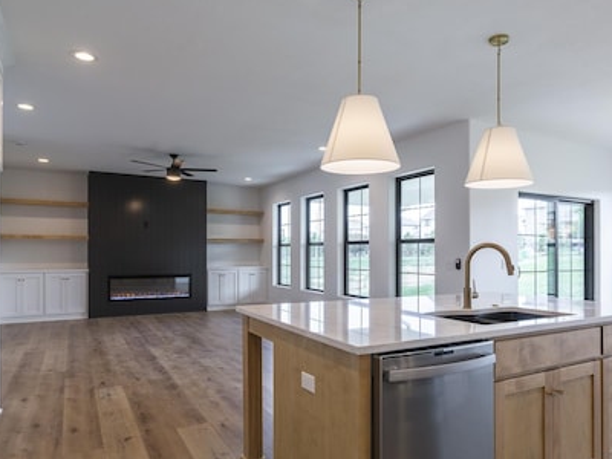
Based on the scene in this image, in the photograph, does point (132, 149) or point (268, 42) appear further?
point (132, 149)

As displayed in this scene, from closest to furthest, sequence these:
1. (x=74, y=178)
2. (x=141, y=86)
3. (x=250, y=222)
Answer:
(x=141, y=86), (x=74, y=178), (x=250, y=222)

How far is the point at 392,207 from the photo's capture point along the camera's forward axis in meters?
5.98

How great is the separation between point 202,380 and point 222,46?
282 centimetres

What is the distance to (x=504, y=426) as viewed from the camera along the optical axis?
182 centimetres

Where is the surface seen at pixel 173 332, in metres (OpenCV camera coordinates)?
(-1.92, 1.52, 6.61)

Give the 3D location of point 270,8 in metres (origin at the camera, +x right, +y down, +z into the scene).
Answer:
(-0.21, -1.28, 2.76)

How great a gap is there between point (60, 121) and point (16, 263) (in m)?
4.06

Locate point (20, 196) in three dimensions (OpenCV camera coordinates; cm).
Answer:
(-486, -53, 801)

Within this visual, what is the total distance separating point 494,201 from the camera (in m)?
4.88

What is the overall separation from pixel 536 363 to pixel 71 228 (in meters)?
8.29

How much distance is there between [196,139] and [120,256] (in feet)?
11.0

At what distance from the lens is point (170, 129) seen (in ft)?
17.9

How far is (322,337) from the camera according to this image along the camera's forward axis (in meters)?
1.66

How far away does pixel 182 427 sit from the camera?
3039mm

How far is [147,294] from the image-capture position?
8534mm

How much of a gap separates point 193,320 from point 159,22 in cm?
568

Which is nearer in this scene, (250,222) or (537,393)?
(537,393)

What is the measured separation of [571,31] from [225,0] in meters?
2.16

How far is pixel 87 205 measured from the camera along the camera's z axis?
8.11 meters

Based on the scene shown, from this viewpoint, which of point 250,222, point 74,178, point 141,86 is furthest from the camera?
point 250,222

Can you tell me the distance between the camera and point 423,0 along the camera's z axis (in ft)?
8.61
